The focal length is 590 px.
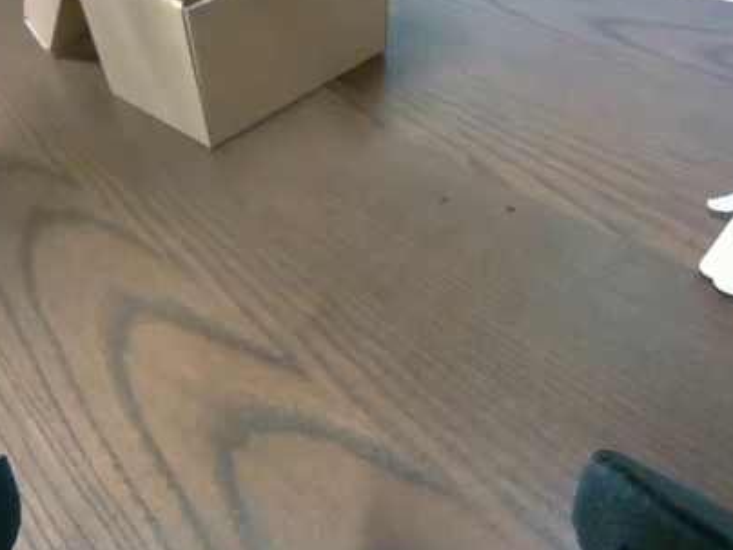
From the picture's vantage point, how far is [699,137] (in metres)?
0.41

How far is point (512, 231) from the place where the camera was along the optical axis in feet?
1.12

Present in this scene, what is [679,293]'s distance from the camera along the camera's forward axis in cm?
31.0

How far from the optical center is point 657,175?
1.242 feet

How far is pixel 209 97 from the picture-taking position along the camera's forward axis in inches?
14.83

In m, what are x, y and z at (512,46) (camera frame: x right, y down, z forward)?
(0.118, -0.188, 0.504)

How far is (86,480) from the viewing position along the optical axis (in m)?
0.23

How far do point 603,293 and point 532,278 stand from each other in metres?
0.03

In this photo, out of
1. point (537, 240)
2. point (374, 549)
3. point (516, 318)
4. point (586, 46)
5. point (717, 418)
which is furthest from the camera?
point (586, 46)

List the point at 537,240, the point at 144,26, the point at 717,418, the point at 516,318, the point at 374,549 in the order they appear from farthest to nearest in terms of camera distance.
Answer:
the point at 144,26, the point at 537,240, the point at 516,318, the point at 717,418, the point at 374,549

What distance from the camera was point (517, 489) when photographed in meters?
0.24

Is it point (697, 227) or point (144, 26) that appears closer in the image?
point (697, 227)

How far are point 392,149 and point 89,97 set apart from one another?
26.1 centimetres

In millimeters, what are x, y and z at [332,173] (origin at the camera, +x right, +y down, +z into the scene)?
(-23, -66, 382)

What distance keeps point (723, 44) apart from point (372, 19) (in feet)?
0.90

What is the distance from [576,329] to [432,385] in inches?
3.04

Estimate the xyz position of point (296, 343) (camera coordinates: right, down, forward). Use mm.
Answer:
(-35, 33, 284)

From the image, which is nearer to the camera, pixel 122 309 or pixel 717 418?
pixel 717 418

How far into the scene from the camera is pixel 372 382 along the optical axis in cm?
27.0

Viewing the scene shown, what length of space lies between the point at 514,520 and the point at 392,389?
0.236 feet

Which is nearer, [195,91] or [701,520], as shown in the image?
[701,520]

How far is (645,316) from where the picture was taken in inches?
11.77

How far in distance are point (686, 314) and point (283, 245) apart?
20.5cm
